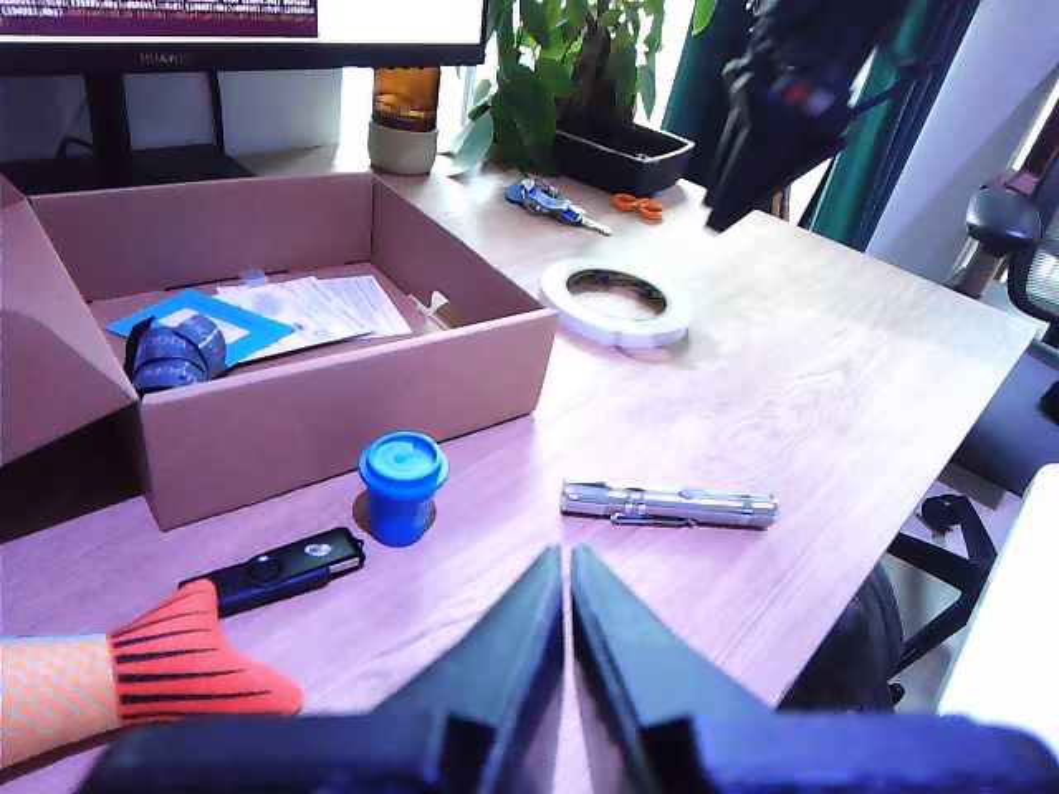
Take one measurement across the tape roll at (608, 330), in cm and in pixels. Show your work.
True span ≈ 10.9 cm
Edges: (542, 292), (689, 318)
Apparent span = √((689 − 542)² + (318 − 292)²) = 149 px
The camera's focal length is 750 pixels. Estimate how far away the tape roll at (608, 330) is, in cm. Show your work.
Distance from the camera = focal length × true span ÷ apparent span = 750 × 10.9 ÷ 149 = 54.9 cm
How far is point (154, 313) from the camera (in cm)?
43.8
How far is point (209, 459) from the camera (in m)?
0.308
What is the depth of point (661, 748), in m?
0.067
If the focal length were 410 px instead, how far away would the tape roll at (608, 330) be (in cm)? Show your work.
Distance from the camera = focal length × true span ÷ apparent span = 410 × 10.9 ÷ 149 = 30.0 cm
